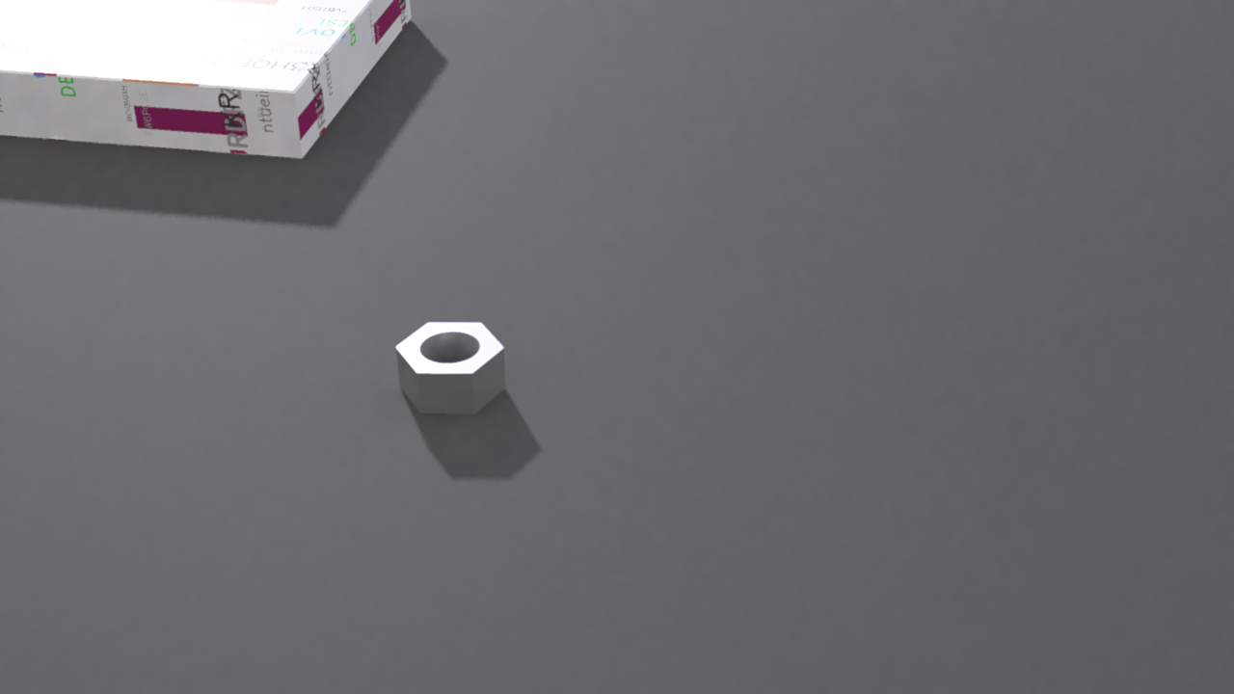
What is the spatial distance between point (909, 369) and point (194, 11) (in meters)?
0.32

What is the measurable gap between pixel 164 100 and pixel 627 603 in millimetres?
294

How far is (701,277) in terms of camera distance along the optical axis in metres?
0.54

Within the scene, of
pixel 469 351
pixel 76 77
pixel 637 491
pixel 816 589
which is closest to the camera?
pixel 816 589

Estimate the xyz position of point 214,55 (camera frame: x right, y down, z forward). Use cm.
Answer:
(-14.4, -10.4, 62.2)

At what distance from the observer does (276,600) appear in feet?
1.35

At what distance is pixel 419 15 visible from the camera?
72.2cm

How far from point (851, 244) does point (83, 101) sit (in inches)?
10.79

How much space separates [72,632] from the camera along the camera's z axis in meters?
0.40

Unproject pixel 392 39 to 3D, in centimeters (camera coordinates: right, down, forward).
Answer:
(-9.0, -12.3, 69.7)

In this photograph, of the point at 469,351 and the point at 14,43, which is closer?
the point at 469,351

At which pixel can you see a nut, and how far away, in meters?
(451, 368), 0.469 meters

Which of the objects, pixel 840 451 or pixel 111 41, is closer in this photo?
pixel 840 451

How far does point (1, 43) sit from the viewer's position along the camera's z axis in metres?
0.63

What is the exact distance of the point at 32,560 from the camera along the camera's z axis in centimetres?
42.4

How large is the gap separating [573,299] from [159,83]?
0.18 metres

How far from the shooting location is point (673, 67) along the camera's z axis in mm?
674

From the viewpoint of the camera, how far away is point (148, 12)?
65.8 centimetres
